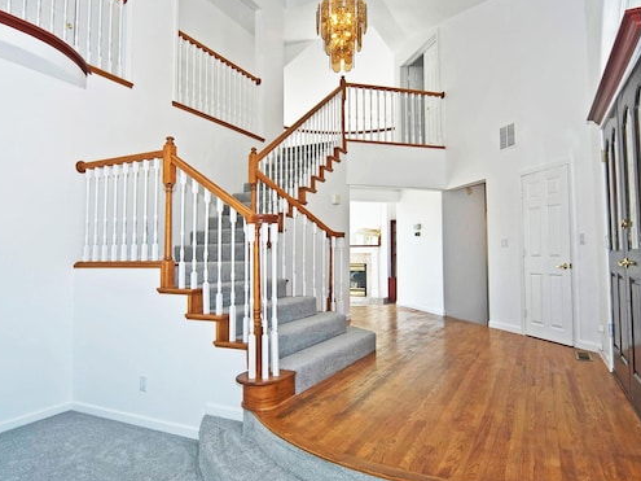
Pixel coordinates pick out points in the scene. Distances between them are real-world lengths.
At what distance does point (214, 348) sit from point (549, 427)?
6.69 feet

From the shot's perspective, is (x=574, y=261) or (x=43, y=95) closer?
(x=43, y=95)

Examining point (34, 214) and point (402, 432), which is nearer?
point (402, 432)

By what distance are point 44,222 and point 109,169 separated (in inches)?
25.2

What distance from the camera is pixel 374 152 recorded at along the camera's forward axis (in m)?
6.96

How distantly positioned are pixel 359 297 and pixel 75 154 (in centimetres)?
851

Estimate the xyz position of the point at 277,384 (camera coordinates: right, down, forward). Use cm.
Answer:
(-26, 88, 276)

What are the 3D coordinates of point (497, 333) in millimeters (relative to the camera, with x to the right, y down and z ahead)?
(2254, 1181, 5743)

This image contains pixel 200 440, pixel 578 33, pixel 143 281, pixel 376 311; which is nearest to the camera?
pixel 200 440

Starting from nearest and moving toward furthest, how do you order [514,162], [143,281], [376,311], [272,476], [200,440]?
1. [272,476]
2. [200,440]
3. [143,281]
4. [514,162]
5. [376,311]

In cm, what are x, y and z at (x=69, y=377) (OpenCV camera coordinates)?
(-202, 110, 359)

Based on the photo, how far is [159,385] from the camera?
316 centimetres

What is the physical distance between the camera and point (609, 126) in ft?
11.7

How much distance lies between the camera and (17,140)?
3.30 metres

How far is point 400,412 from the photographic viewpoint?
8.92 ft

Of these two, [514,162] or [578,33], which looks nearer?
[578,33]

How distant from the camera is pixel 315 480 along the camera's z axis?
2118mm

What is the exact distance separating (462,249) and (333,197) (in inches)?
95.9

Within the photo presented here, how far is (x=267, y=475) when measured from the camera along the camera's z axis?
87.7 inches

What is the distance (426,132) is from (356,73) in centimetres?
410

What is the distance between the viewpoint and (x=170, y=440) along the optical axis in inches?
117

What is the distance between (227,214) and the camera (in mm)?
5378

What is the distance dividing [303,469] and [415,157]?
579 centimetres
